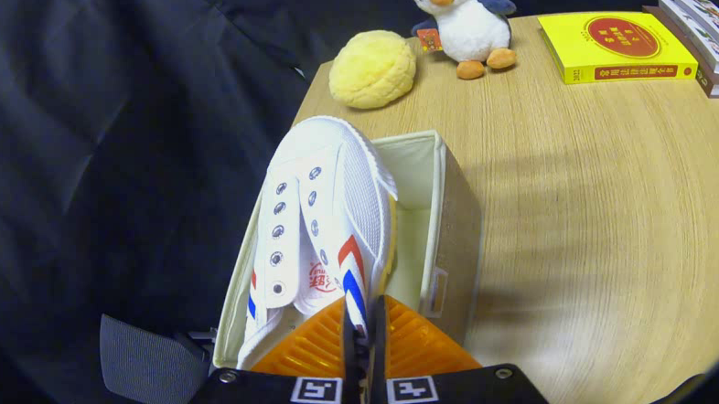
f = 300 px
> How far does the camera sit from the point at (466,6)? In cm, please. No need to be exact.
34 centimetres
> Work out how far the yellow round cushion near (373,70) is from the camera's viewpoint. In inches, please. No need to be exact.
17 inches
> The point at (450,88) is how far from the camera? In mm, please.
449 millimetres
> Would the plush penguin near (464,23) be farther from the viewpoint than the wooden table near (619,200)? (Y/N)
Y
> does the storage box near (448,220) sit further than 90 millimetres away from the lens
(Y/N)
Y
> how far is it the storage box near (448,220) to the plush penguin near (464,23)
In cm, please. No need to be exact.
37 centimetres
